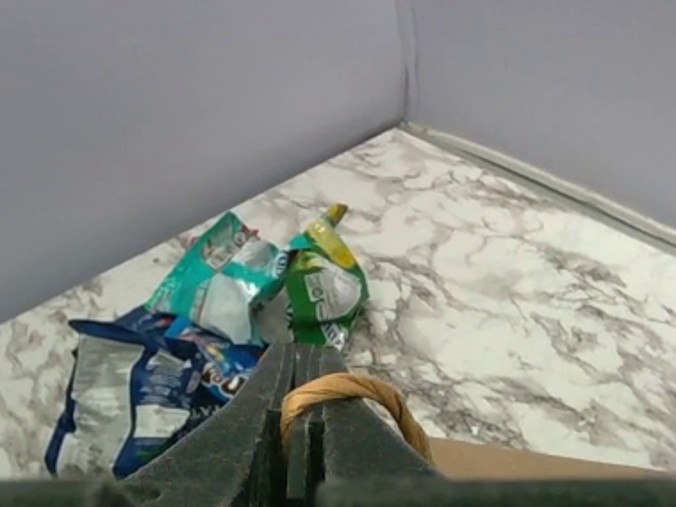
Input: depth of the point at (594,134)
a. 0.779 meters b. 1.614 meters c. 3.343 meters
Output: a
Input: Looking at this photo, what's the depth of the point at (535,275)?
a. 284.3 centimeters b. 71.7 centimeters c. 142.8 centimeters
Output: b
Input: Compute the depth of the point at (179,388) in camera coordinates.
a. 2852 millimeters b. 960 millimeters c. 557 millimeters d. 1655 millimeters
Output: c
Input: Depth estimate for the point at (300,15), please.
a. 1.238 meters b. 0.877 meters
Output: b
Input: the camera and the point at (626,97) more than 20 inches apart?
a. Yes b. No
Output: a
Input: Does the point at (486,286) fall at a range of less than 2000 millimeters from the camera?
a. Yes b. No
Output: a
